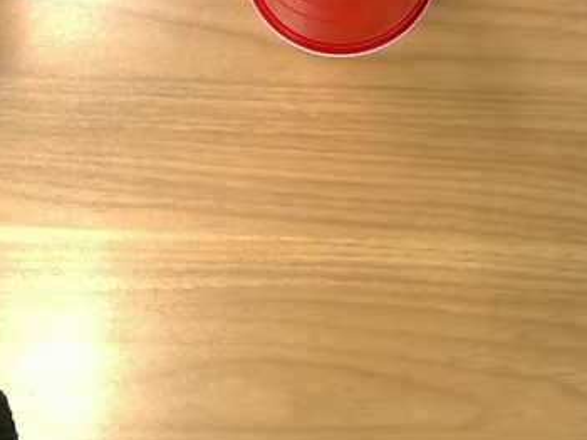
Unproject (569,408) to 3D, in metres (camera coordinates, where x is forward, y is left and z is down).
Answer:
(0.308, -0.131, 0.090)

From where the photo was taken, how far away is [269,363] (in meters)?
0.319

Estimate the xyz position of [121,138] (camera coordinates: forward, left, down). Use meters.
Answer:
(0.327, 0.085, -0.041)

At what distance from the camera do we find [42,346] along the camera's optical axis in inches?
12.91

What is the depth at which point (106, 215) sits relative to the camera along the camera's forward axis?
327 millimetres

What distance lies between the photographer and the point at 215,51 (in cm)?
32.5

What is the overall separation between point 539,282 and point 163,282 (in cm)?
18.2

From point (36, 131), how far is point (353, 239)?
0.168 m

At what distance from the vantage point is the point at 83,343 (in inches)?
12.85

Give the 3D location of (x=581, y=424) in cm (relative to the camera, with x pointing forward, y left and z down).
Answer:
(30.7, -13.7, 9.7)

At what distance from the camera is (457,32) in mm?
316

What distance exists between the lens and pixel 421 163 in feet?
1.036

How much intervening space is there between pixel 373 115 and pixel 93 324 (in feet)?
0.563

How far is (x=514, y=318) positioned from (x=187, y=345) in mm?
158

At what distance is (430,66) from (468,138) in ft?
0.133

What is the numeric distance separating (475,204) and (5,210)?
233mm

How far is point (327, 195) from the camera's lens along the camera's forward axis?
12.56 inches

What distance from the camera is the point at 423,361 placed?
0.314 metres
